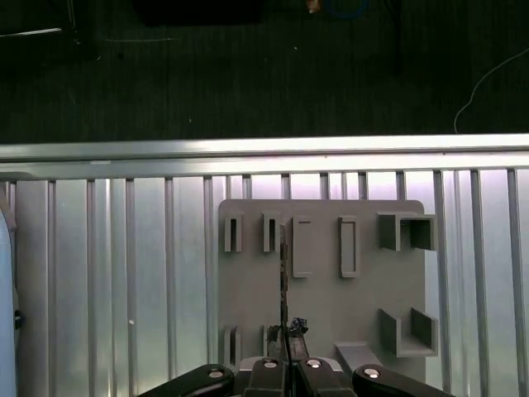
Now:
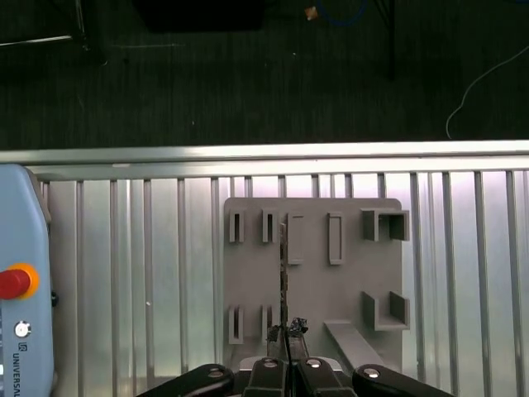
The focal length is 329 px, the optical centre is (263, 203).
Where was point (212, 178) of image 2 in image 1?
[205, 177]
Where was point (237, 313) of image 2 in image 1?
[234, 336]
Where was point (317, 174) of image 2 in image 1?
[327, 173]
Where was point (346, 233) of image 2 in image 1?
[361, 241]
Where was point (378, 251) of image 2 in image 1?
[398, 261]
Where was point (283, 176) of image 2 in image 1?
[288, 175]
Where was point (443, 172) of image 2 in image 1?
[471, 170]
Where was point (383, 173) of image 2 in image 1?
[403, 171]
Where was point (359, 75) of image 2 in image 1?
[363, 70]
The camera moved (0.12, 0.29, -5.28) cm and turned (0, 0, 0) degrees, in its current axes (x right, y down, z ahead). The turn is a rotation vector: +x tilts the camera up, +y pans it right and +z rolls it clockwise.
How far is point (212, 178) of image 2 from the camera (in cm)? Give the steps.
In image 1: (205, 177)
Lens distortion: small
With the camera's turn undone = (205, 177) rotated by (0, 0, 0) degrees = (205, 177)
Shift in x = 205 − 212 = -7 px, too small to triangulate
Depth ≈ 38.7 cm
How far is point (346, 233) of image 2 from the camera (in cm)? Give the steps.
In image 1: (361, 241)
Lens distortion: small
With the camera's turn undone = (361, 241) rotated by (0, 0, 0) degrees = (361, 241)
Shift in x = 361 − 346 = 15 px
Pixels from centre = 361 − 263 = 98 px
Depth = (focal length × move right − pixels from centre × move ahead) ÷ shift = (329 × 0.12 − 98 × (-5.28)) ÷ 15 = (39.48 − (-517.44)) ÷ 15 = 556.92 ÷ 15 = 37.1 cm
